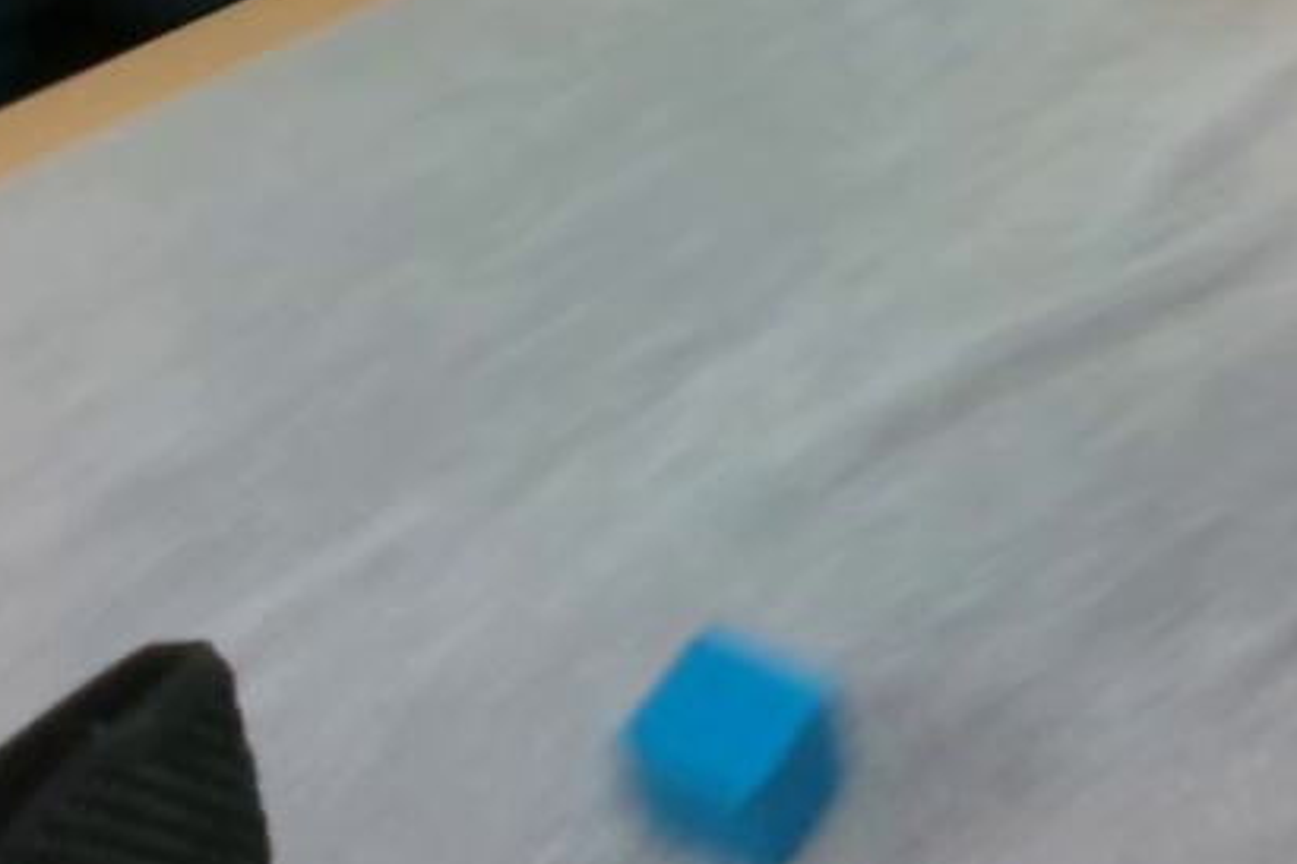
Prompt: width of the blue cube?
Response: around 5.1 cm

